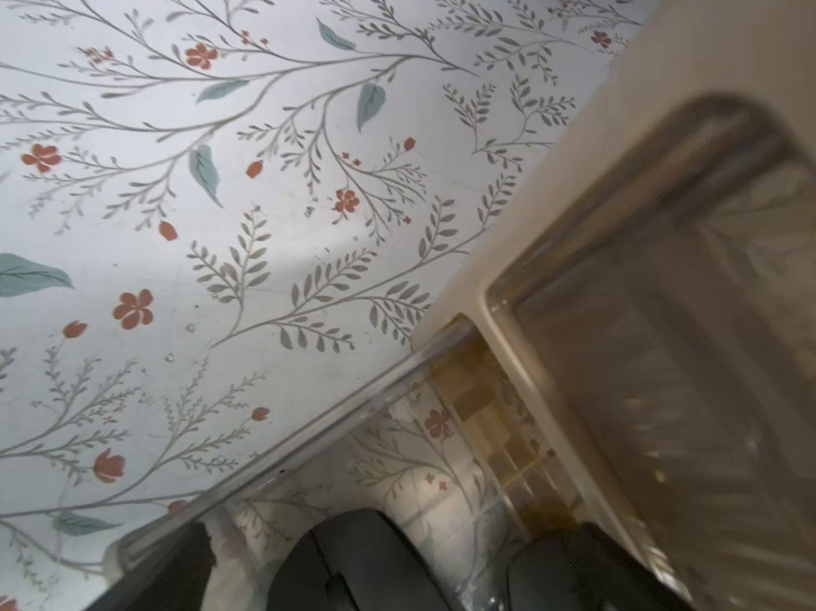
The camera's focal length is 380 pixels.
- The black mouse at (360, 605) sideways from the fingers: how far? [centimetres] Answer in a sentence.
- I need to move sideways to line up with the black mouse at (360, 605), and the move is 1.0 cm left.
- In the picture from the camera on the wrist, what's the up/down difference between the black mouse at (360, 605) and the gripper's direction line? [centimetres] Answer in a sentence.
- For the arm to point straight at the black mouse at (360, 605), its up/down shift in the gripper's own frame is 5.6 cm down.
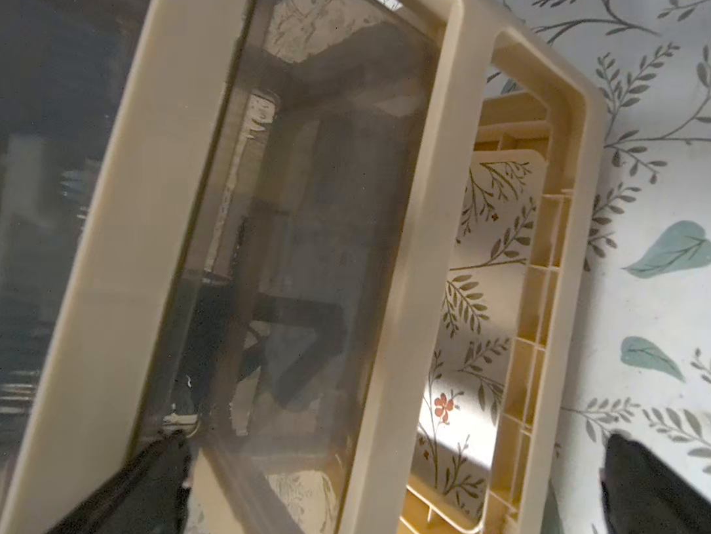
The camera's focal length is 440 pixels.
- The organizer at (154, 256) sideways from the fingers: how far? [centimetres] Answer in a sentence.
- I need to move sideways to line up with the organizer at (154, 256), and the move is 4.9 cm left.
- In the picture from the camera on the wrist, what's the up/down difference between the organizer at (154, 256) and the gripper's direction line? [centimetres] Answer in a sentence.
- For the arm to point straight at the organizer at (154, 256), its up/down shift in the gripper's own frame is 4.2 cm up.
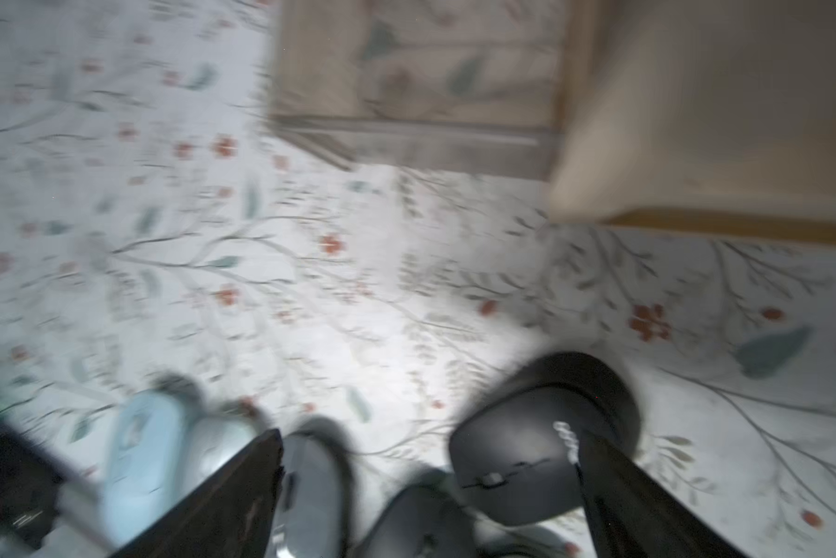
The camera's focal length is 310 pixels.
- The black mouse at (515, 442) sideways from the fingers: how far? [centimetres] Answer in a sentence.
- I need to move sideways to line up with the black mouse at (515, 442), and the move is 3.9 cm right.
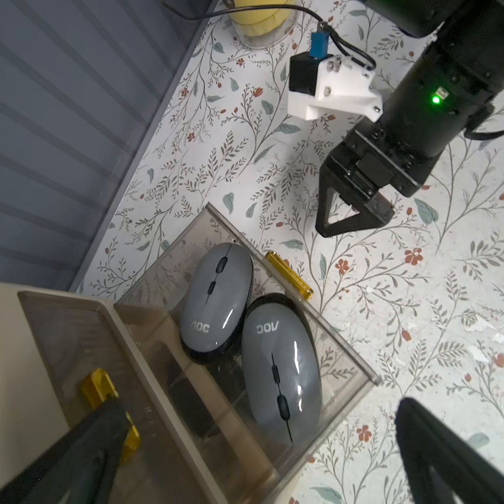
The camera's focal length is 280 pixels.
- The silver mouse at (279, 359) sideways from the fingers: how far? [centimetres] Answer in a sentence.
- I need to move sideways to line up with the silver mouse at (279, 359), and the move is 1.6 cm right.
